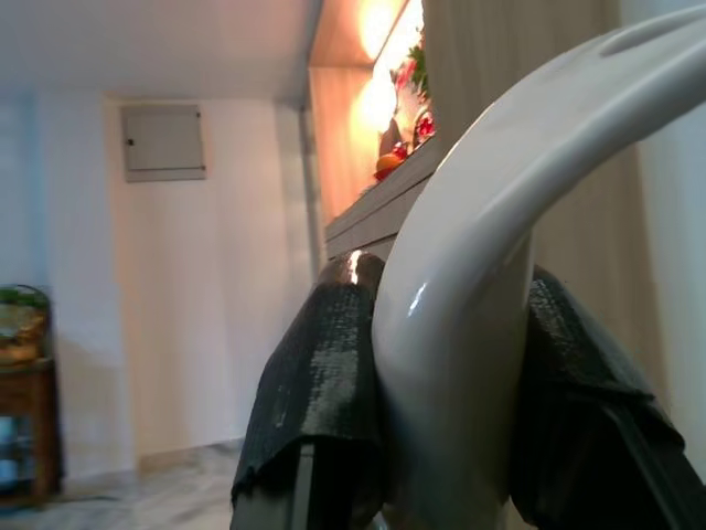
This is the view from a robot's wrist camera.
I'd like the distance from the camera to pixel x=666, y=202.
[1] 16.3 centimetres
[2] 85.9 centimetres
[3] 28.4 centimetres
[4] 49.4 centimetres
[2]
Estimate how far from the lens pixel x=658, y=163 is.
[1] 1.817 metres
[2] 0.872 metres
[2]
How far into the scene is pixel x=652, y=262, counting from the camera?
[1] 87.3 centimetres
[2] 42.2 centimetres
[1]
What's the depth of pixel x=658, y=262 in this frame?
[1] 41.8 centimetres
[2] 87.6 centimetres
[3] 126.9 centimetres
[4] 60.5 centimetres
[2]
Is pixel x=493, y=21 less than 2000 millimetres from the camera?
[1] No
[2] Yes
[2]
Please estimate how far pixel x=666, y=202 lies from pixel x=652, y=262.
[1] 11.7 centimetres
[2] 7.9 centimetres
[1]
